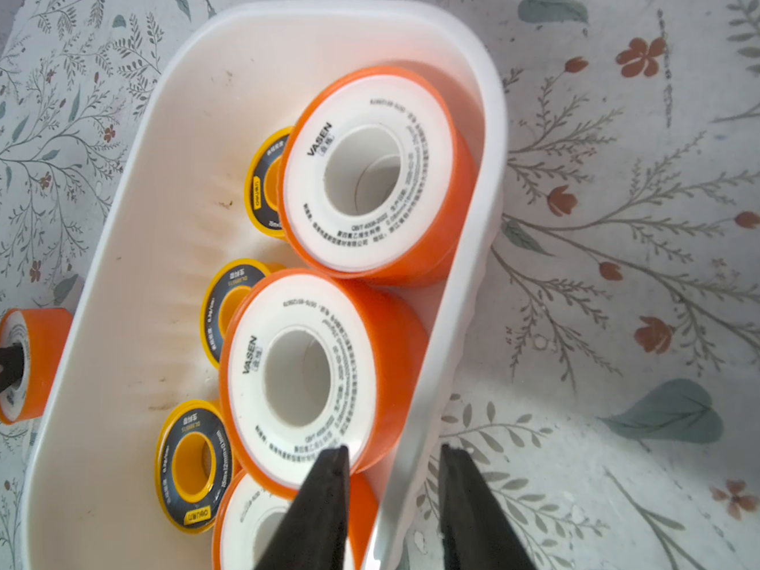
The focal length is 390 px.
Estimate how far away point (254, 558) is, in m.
0.161
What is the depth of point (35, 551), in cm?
16.0
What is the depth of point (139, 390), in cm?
19.7
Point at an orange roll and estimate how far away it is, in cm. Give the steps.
Position in the image: (325, 343)
Endpoints: (285, 497), (342, 281)
Span in the image = sqrt((342 - 285)**2 + (497 - 281)**2) = 223 px
Real span ~ 7.2 cm
Distance = focal length * real span / span in the image = 390 * 7.2 / 223 = 12.6 cm
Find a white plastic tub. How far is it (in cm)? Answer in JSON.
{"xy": [104, 551], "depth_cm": 17.5}
